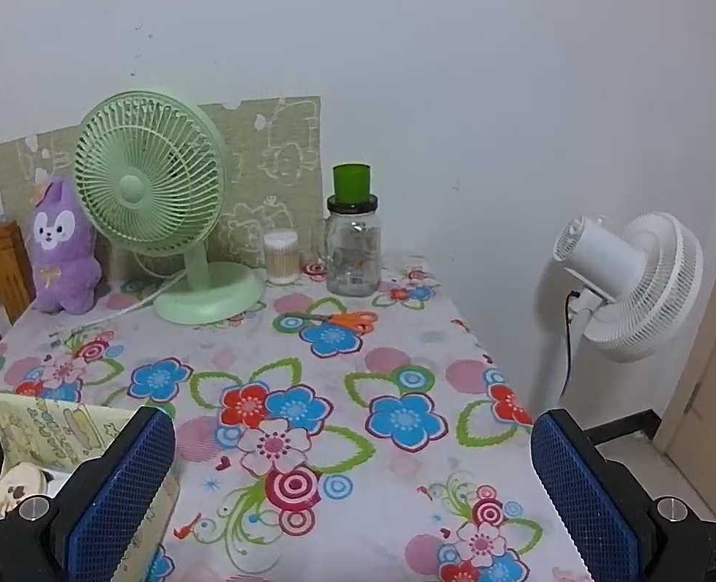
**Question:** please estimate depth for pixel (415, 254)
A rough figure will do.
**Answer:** Roughly 80 cm.

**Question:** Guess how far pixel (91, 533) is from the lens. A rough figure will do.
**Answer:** Roughly 7 cm.

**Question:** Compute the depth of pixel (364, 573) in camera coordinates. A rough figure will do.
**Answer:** Roughly 29 cm.

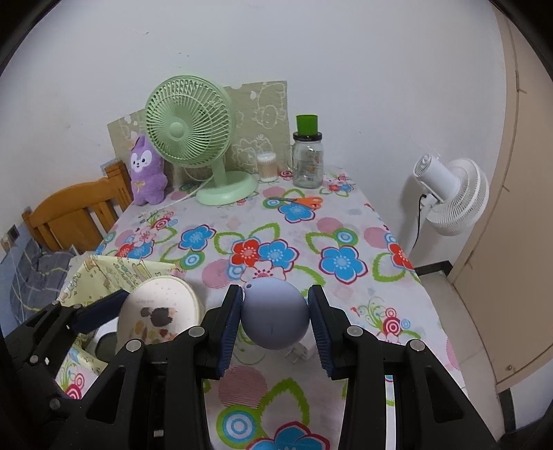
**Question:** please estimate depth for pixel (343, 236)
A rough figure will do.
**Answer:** Roughly 39 cm.

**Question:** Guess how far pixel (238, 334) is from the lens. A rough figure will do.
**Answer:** Roughly 26 cm.

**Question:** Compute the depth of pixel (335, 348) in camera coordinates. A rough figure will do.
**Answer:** Roughly 7 cm.

